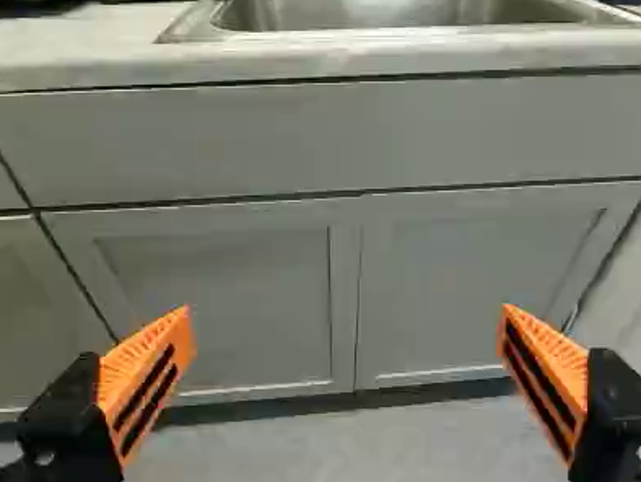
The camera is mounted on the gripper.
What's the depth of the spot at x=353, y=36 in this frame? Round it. 45cm.
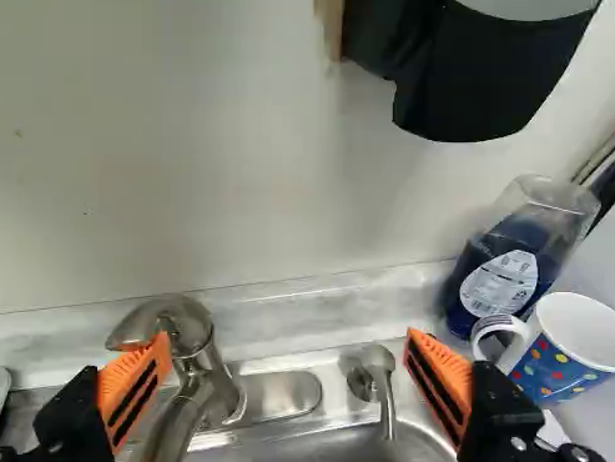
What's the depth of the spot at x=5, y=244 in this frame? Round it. 26cm.
